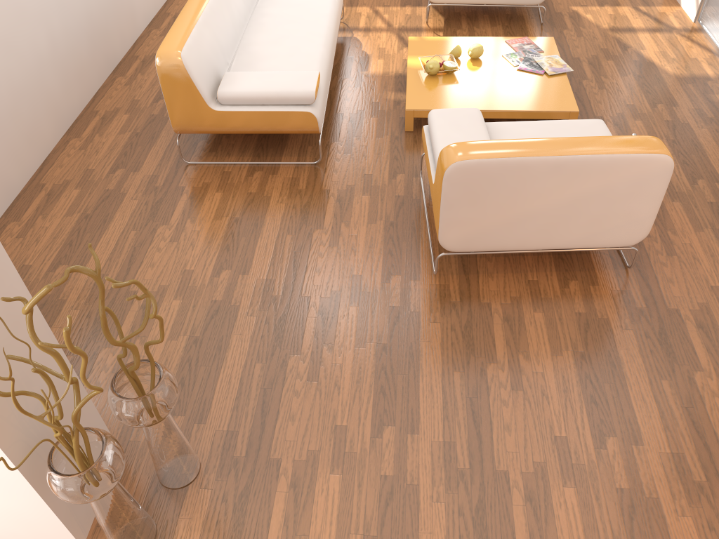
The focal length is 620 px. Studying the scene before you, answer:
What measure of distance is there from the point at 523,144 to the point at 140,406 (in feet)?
5.52

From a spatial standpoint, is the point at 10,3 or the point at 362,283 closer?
the point at 362,283

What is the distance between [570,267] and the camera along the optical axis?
2.89 m

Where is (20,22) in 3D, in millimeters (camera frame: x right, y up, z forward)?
(-1851, 1352, 3402)

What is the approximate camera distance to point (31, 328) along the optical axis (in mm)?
1412

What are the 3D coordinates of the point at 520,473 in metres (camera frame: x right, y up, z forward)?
(0.56, -0.71, 2.16)

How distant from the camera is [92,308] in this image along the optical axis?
2.79 m

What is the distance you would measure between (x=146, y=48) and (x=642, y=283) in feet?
12.8

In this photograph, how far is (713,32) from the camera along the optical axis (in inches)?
176

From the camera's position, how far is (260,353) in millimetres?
2575

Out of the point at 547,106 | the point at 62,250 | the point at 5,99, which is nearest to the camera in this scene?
the point at 62,250

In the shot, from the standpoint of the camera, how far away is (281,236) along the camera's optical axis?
10.2ft

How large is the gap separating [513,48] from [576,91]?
52 centimetres

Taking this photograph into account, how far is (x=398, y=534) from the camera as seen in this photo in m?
2.02

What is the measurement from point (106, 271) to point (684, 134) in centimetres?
328

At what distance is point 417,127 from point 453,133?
89 cm

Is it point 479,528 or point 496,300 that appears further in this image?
point 496,300

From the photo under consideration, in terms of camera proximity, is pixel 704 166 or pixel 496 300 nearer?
pixel 496 300

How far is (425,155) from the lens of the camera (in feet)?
10.1

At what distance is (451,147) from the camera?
2.47 m

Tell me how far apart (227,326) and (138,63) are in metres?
2.75

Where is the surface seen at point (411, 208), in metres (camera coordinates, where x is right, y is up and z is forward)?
(0.27, 0.31, 3.23)

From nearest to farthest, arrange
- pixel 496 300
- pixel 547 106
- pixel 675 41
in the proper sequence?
pixel 496 300 → pixel 547 106 → pixel 675 41
